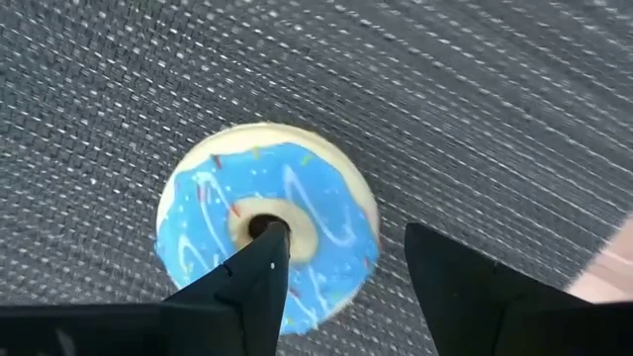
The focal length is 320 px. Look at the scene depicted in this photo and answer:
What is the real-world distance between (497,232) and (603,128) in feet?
0.19

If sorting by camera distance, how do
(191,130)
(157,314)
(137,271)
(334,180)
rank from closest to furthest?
(157,314) < (334,180) < (191,130) < (137,271)

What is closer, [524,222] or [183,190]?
[183,190]

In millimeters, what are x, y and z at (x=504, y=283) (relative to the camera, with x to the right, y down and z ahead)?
(39, 21, 66)

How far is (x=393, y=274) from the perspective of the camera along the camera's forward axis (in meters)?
0.15

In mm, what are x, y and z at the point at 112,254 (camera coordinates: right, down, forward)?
(-98, 35, 154)

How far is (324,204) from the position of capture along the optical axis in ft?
0.37

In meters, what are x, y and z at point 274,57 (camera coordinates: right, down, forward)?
(-0.016, -0.048, 0.126)

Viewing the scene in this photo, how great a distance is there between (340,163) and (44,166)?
0.13 m

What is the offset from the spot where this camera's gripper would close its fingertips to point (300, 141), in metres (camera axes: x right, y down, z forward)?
(-0.016, -0.032, 0.005)

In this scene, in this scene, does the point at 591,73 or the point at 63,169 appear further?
the point at 63,169

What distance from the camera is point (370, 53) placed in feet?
0.41

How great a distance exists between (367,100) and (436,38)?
34mm

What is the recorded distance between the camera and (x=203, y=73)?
0.422 feet

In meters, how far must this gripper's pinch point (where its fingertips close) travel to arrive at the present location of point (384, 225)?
0.04

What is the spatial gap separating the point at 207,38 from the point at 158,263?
4.12 inches

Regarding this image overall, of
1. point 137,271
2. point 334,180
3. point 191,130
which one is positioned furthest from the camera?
point 137,271

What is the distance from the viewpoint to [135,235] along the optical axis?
15.0 cm

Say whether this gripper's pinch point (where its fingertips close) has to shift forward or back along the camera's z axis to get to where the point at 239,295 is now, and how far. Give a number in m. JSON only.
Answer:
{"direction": "back", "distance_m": 0.047}

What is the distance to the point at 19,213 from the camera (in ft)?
0.49

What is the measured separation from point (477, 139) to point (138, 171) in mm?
144

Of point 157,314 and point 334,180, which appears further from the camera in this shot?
point 334,180

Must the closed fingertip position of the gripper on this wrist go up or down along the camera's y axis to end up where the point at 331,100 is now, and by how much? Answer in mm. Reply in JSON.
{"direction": "up", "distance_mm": 51}

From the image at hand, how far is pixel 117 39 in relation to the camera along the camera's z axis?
0.417 ft

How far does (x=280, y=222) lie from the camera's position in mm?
114

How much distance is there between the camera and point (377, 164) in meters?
0.14

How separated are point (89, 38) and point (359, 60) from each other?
0.11 meters
